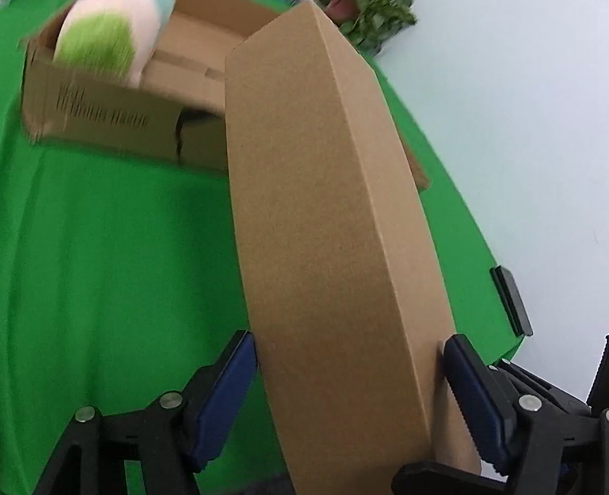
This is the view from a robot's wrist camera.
(1) Could you tell me how far apart the surface at (549,420) and the long box seen at (332,229) really are?
Solution: I get 8.6 cm.
(2) Compare the depth of the long box seen at (332,229) and the green counter seen at (87,255). Which is farther?
Solution: Probably the green counter.
(3) How far does the green counter seen at (87,255) sit from the surface at (467,133)?
Solution: Looks like 93.0 cm.
(4) Of the surface at (448,352) and the surface at (549,420), which has the smaller depth?
Solution: The surface at (549,420) is in front.
